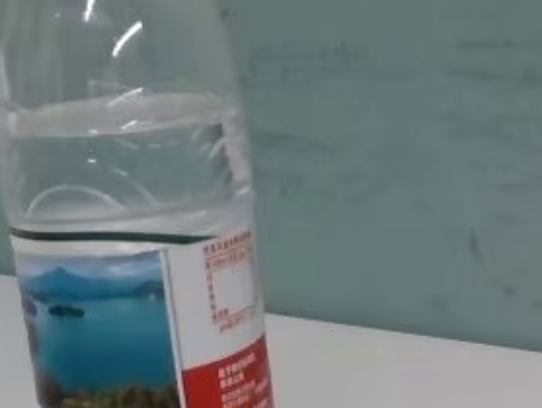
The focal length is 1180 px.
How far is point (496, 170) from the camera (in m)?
0.537
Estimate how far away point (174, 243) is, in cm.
27.7
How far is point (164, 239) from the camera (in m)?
0.276
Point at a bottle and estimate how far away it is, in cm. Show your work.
Location: (125, 184)
Edge pixels: (12, 241), (252, 217)
Size in the image = √((252 − 12)² + (241 − 217)²) = 241 px
True size ≈ 6.0 cm
Distance from the camera = focal length × true size / size in the image = 1180 × 6.0 / 241 = 29.4 cm
